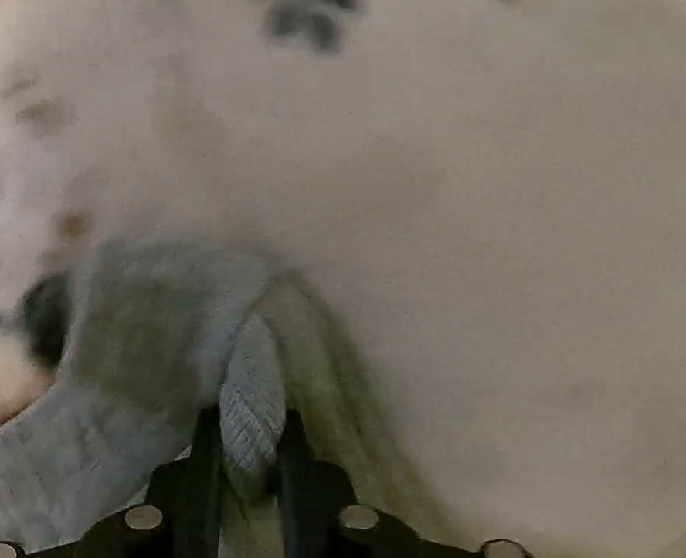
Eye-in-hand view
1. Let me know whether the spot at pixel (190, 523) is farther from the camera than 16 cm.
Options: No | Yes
No
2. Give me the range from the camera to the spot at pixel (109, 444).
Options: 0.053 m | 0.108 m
0.108 m
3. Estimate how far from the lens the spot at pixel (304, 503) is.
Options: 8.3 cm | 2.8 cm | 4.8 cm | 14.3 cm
8.3 cm
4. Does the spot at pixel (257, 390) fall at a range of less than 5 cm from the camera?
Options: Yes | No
No
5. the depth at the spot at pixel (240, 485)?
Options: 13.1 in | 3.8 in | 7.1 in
3.8 in
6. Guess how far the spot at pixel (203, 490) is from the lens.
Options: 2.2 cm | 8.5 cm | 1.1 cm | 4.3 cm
8.5 cm
